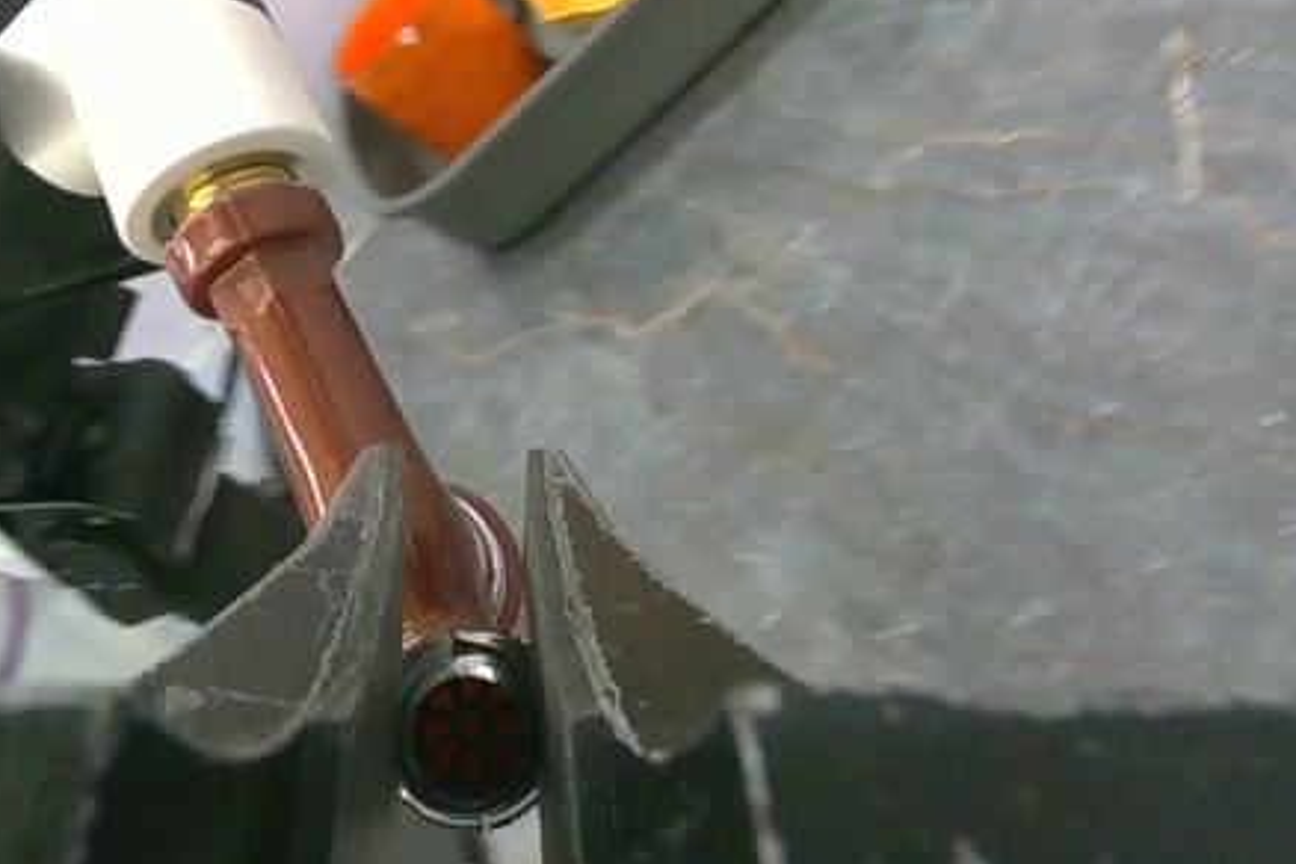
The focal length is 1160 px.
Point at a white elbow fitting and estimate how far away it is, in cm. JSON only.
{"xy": [137, 78], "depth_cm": 18.2}
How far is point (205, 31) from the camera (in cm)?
18.8
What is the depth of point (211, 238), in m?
0.176
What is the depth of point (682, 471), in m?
0.404
